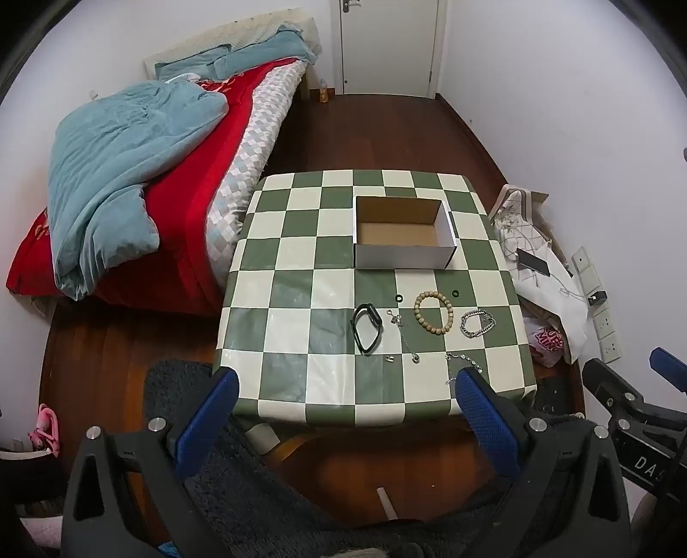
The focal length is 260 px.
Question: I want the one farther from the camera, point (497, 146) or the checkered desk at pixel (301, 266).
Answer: point (497, 146)

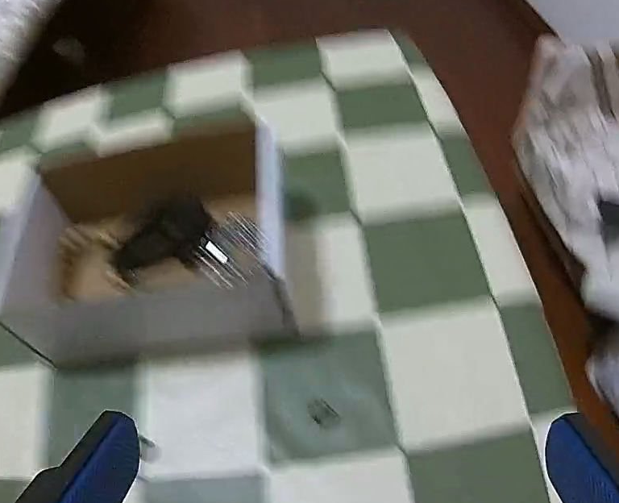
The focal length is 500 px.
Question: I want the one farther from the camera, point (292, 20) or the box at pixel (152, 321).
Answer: point (292, 20)

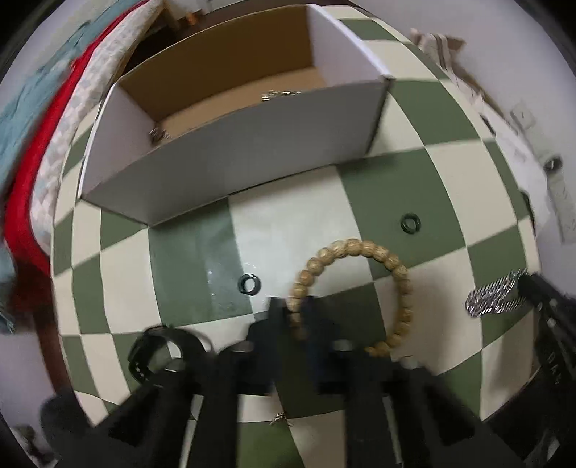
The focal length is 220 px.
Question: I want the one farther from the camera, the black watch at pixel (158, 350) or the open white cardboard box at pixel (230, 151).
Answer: black watch

